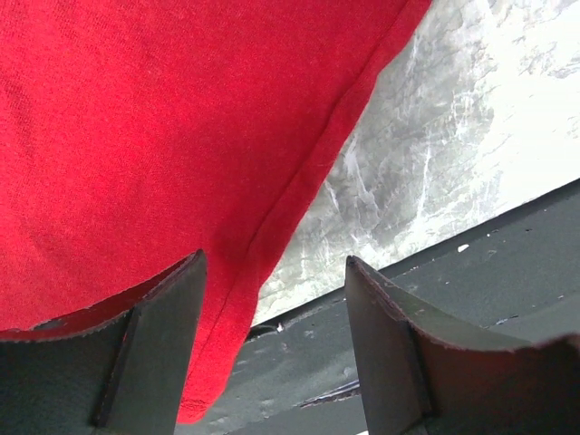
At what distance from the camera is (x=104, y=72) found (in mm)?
123

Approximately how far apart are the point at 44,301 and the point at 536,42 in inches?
9.43

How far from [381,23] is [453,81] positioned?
0.038 m

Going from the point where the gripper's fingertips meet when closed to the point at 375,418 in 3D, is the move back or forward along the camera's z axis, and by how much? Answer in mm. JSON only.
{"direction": "back", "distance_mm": 52}

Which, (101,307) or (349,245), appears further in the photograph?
(349,245)

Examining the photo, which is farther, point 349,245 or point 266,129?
point 349,245

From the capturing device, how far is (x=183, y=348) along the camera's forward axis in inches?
4.71

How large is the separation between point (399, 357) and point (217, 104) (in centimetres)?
10.4

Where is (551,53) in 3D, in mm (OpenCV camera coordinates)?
(101, -64, 135)

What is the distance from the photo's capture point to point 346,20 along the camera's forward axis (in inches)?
4.77

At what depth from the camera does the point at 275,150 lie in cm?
14.1

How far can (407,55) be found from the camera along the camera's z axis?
13.1cm

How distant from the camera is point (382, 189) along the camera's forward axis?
15.8 centimetres

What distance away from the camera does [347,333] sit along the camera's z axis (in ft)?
0.653

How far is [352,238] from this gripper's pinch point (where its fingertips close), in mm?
43

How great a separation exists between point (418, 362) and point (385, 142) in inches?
4.00

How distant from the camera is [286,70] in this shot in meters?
0.128

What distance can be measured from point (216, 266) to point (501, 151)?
0.138 metres

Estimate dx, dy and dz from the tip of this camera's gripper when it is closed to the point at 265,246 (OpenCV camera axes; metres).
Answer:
(-0.004, -0.005, 0.014)

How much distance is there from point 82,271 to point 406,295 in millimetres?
143

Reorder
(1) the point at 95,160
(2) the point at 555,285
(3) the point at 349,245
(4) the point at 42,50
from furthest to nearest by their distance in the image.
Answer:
(2) the point at 555,285, (3) the point at 349,245, (1) the point at 95,160, (4) the point at 42,50

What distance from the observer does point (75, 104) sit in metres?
0.128

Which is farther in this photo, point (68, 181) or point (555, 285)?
point (555, 285)

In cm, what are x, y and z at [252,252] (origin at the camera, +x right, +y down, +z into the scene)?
(-1.7, 1.5, 16.4)

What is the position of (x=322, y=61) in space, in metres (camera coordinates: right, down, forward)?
(0.012, -0.057, 0.127)

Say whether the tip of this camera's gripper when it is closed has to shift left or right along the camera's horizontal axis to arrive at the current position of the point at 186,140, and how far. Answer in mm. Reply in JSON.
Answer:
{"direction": "left", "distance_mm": 34}

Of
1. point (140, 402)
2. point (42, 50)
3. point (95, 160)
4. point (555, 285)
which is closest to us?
point (140, 402)
